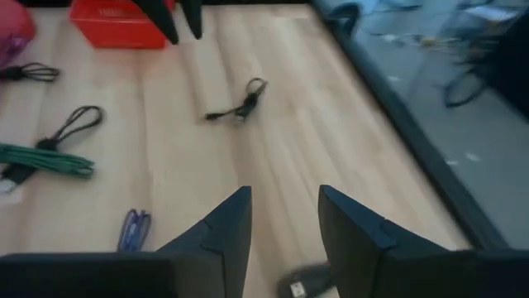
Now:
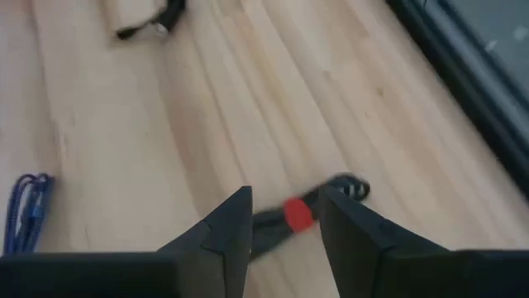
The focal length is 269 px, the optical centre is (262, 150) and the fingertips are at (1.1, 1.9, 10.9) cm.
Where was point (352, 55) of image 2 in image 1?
[372, 162]
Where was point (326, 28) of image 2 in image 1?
[353, 140]
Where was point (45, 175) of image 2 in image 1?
[143, 211]
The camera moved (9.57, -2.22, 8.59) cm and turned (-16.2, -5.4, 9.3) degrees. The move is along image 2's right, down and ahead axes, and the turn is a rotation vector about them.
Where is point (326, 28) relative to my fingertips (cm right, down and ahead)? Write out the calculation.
Match in image 1: (353, 140)
Lens distortion: small
Without the rotation = (353, 140) rotated by (16.2, 5.4, -9.3) degrees = (379, 40)
Parallax in x = 379 - 326 = 53 px
Pixels from centre = 379 - 262 = 117 px
Depth = (focal length · move right - pixels from centre · move ahead) / parallax = (269 · 9.57 - 117 · 8.59) / 53 = (2574.33 - 1005.03) / 53 = 1569.3 / 53 = 29.6 cm
Right of the camera = (x - centre x) · depth / focal length = (326 - 262) · 29.6 / 269 = 7.0 cm
Down from the camera = (y - centre y) · depth / focal length = (28 - 150) · 29.6 / 269 = -13.4 cm
From the fingertips = (right, down, depth) - fingertips = (7.0, -13.4, 29.6) - (1.1, 1.9, 10.9) = (5.9, -15.3, 18.7) cm
Between the fingers? no
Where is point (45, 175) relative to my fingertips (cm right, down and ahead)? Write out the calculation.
Match in image 1: (143, 211)
Lens distortion: small
Without the rotation = (143, 211) rotated by (16.2, 5.4, -9.3) degrees = (180, 149)
Parallax in x = 180 - 45 = 135 px
Pixels from centre = 180 - 262 = -82 px
Depth = (focal length · move right - pixels from centre · move ahead) / parallax = (269 · 9.57 - (-82) · 8.59) / 135 = (2574.33 - (-704.38)) / 135 = 3278.71 / 135 = 24.3 cm
Right of the camera ≈ -19.9 cm
Down from the camera ≈ 2.2 cm
From the fingertips = (right, down, depth) - fingertips = (-19.9, 2.2, 24.3) - (1.1, 1.9, 10.9) = (-21.0, 0.3, 13.4) cm
Between the fingers? no
